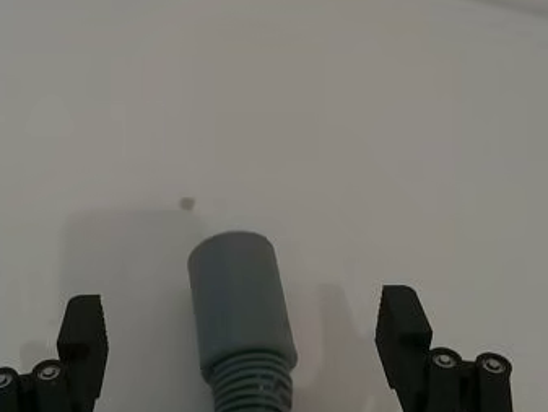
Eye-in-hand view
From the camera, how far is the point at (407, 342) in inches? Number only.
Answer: 6
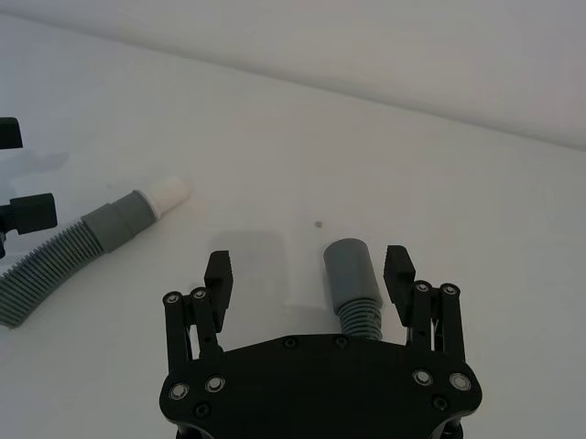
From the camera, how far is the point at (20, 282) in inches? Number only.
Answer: 7
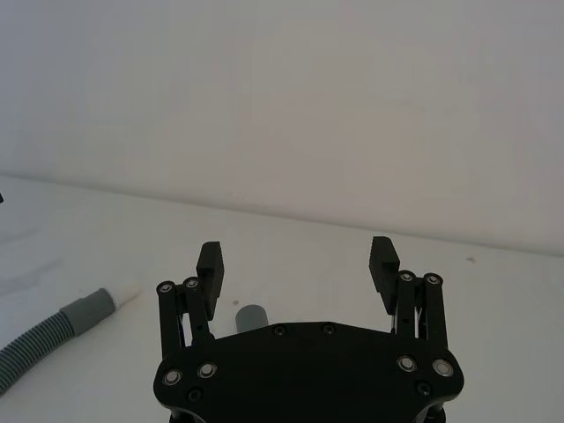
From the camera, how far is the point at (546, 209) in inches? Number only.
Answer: 14
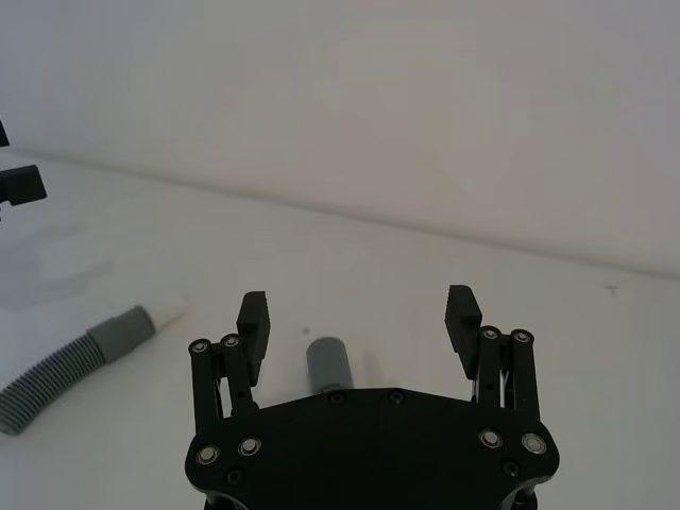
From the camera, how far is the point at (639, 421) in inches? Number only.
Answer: 10
